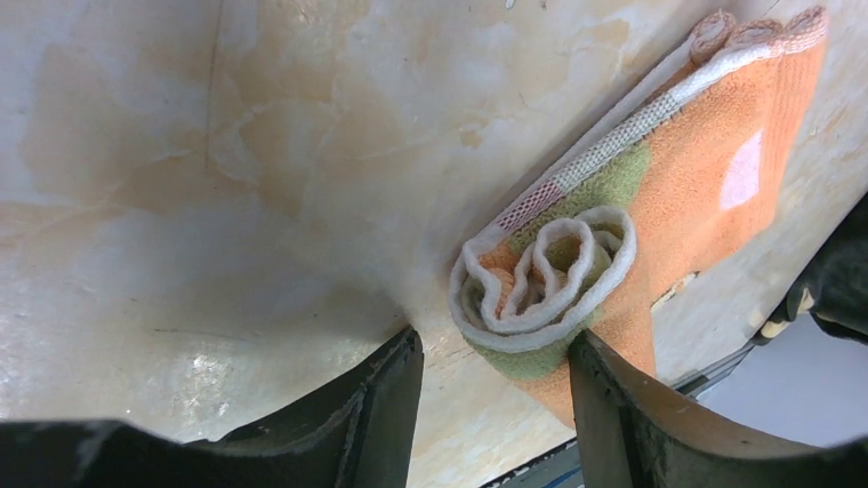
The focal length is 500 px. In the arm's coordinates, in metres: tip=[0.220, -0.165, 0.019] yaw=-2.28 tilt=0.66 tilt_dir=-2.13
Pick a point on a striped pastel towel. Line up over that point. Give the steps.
Striped pastel towel: pixel (698, 173)
Spot straight below the gripper: (492, 338)
Gap right in the picture ≈ 0.080 m
Gap up in the picture ≈ 0.030 m
Picture right, in the arm's axes = (cos(yaw), sin(yaw)) = (cos(-2.28), sin(-2.28)) = (-0.651, -0.759)
Picture up, in the arm's axes = (-sin(yaw), cos(yaw)) = (0.759, -0.651)
Move = gap right × picture right + gap up × picture up = 0.080 × (-0.651, -0.759) + 0.030 × (0.759, -0.651) = (-0.029, -0.080) m
Target = tip + move = (0.220, -0.165) + (-0.029, -0.080) = (0.191, -0.245) m
Length of the move = √((-0.029)² + (-0.080)²) = 0.085 m
Already lined up (within 0.02 m)? 0.085 ≥ 0.02, so no
